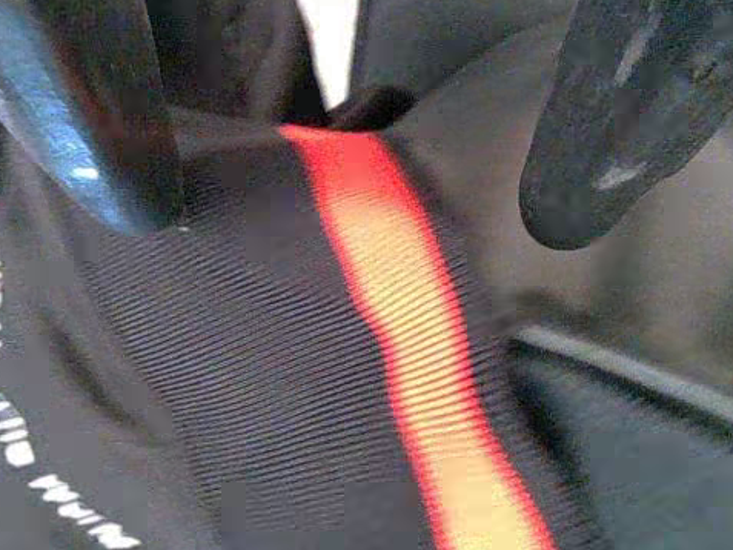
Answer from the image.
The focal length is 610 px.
Pick the nearer of the spot at x=116, y=108 and the spot at x=214, y=346. Reply in plain English.
I'd say the spot at x=116, y=108.
What distance separates the spot at x=300, y=410 from the camera? Round it. Reply in plain English.
Maybe 11 centimeters.
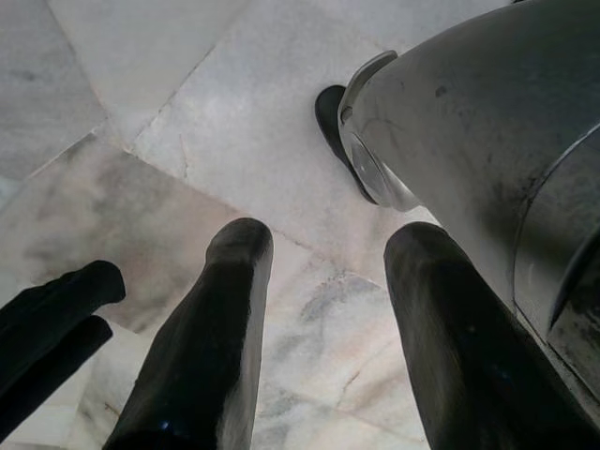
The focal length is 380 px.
Pick the nearer of the spot at x=17, y=157 and the spot at x=299, y=386. Reply in plain English.
I'd say the spot at x=17, y=157.
What distance separates the spot at x=60, y=244 from the camera? Round it. Reply in plain English.
Maybe 63 centimeters.
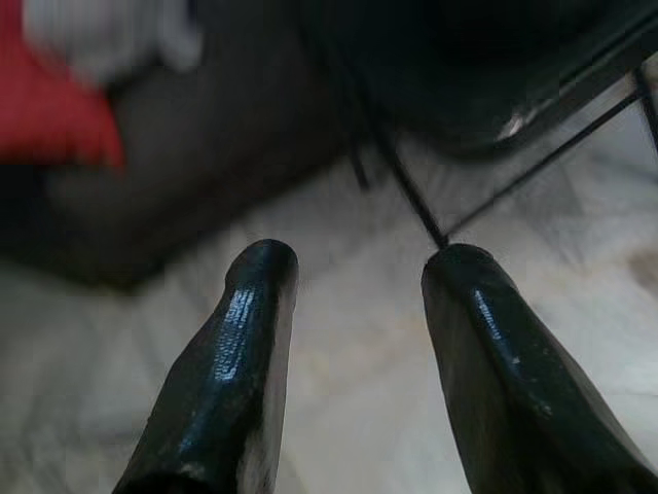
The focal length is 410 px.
What distance separates the spot at x=378, y=258 from the camera? Round it. Reply in plain English.
Maybe 87 centimeters.
